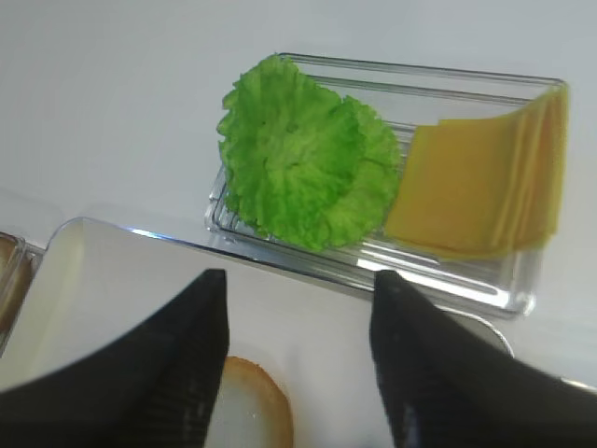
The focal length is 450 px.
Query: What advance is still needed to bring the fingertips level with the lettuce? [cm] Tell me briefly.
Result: It's 20.5 cm.
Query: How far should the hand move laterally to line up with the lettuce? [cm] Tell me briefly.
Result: It comes to 0.6 cm to the right.
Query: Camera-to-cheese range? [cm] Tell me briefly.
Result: The camera is 26.8 cm from the cheese.
